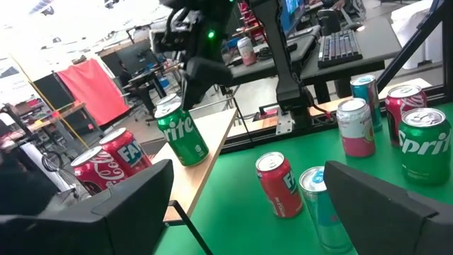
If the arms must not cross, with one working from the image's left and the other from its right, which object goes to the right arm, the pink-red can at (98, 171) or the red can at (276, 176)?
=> the red can
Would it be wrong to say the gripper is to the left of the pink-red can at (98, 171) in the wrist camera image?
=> yes
